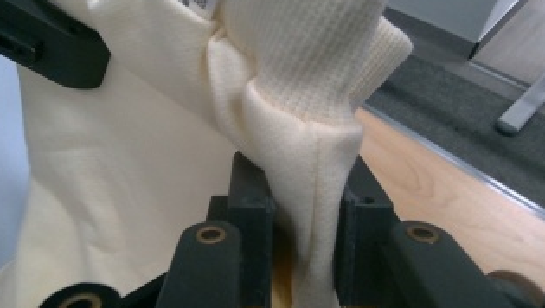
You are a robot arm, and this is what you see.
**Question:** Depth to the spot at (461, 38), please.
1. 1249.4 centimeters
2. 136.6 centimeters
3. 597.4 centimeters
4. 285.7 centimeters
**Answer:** 2. 136.6 centimeters

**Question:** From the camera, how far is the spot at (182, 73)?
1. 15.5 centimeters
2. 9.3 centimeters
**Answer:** 2. 9.3 centimeters

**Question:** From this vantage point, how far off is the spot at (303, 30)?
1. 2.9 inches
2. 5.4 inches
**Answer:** 1. 2.9 inches

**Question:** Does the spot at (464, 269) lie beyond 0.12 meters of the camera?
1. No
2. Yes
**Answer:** 1. No

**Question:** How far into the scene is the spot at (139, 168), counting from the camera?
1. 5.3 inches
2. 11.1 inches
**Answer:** 1. 5.3 inches

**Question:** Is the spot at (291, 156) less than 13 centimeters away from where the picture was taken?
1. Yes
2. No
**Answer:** 1. Yes

